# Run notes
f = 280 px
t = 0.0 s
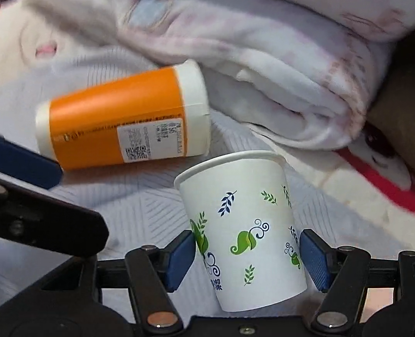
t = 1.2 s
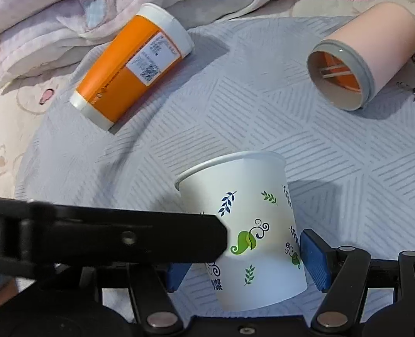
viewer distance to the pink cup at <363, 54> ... 6.8 in
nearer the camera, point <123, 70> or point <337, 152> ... point <337, 152>
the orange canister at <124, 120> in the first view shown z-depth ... 8.2 in
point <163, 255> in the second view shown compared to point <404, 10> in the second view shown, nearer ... point <163, 255> in the second view shown
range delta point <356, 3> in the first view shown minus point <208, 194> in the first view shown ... 2.8 in
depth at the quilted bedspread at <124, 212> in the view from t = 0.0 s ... 8.8 in
